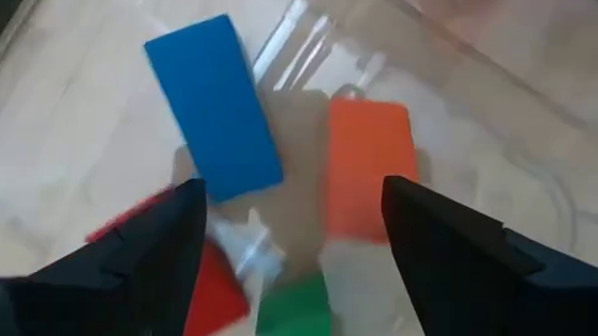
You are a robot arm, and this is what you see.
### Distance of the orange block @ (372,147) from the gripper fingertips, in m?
0.049

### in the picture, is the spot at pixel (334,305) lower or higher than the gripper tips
Lower

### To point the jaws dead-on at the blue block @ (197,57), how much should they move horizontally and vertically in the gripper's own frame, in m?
0.030 to the left; 0.033 up

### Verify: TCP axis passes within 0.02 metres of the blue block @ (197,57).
No

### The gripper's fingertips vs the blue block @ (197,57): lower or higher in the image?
Lower

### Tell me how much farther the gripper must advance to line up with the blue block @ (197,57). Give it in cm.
3.9

